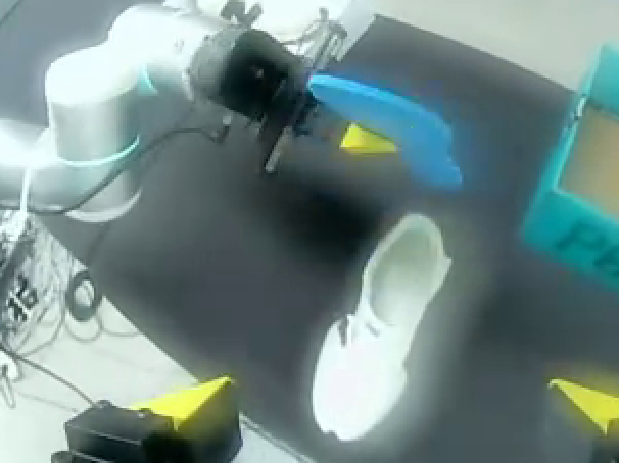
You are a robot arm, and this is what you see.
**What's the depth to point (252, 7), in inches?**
29.0 inches

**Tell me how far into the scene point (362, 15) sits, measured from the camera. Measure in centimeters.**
70.4 centimeters

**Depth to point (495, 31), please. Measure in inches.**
65.7 inches

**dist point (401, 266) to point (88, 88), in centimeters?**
39.7 centimeters

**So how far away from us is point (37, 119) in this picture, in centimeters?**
87.7 centimeters

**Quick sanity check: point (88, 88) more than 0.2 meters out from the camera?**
Yes

